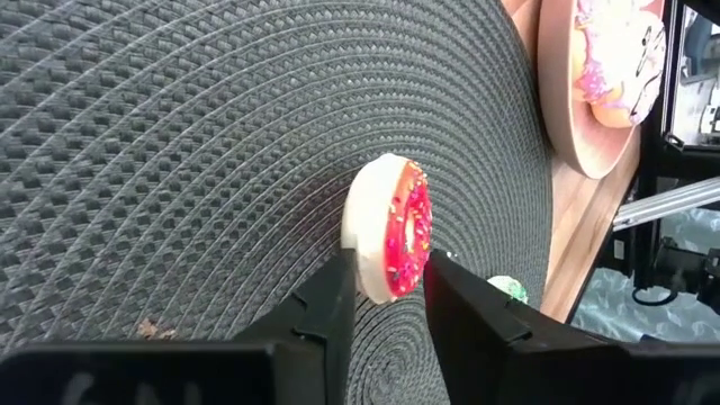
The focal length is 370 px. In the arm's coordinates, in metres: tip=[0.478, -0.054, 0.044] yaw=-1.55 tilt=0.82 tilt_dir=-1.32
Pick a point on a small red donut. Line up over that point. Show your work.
Small red donut: pixel (392, 228)
Going straight down, the gripper lands at: (396, 270)
Offset right in the image ≈ -0.003 m
Offset up in the image ≈ 0.014 m
Image right, in the arm's axes = (cos(yaw), sin(yaw)) = (cos(-1.55), sin(-1.55)) = (0.021, -1.000)
Image up, in the arm's axes = (-sin(yaw), cos(yaw)) = (1.000, 0.021)
Move = offset right · image right + offset up · image up = -0.003 · (0.021, -1.000) + 0.014 · (1.000, 0.021) = (0.014, 0.003) m
New position = tip + move = (0.478, -0.054) + (0.014, 0.003) = (0.492, -0.051) m
Length of the move = √(0.014² + 0.003²) = 0.014 m
Lined up before the move (within 0.02 m)? 0.014 < 0.02, so yes
